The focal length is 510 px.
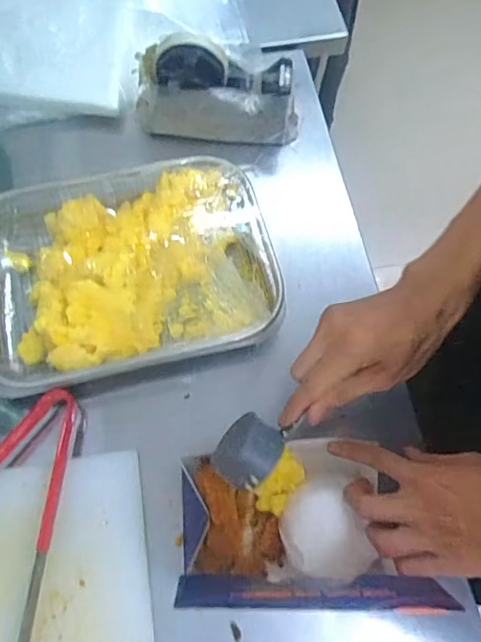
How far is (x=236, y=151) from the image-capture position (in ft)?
2.06

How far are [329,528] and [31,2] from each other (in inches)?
26.93

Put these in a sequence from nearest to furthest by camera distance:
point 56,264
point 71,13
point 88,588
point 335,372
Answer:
point 335,372, point 88,588, point 56,264, point 71,13

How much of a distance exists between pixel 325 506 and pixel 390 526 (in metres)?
0.06

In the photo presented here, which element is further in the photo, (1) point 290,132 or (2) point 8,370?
(1) point 290,132

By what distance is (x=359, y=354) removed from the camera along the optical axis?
36.8 cm

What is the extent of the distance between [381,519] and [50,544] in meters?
0.28

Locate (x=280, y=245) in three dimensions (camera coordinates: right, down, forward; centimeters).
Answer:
(6.5, -12.6, 84.7)

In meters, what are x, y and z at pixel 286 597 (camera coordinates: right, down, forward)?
(0.028, 0.171, 0.321)

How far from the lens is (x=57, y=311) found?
48.7cm

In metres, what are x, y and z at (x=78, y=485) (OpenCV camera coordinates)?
(-0.149, 0.151, 0.465)

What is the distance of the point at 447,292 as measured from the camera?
385 millimetres

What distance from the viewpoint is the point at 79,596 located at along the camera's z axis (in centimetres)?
43.3

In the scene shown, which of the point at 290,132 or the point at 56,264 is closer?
the point at 56,264

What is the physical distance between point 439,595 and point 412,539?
2.74 inches

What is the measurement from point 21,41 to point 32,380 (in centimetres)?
43.4

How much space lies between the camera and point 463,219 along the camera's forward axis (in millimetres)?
403

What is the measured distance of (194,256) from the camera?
1.777 feet

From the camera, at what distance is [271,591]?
0.33m

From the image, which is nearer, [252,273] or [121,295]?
[121,295]

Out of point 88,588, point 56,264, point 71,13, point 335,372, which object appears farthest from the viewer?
point 71,13

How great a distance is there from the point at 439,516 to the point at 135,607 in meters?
0.27

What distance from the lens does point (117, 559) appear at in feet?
1.49
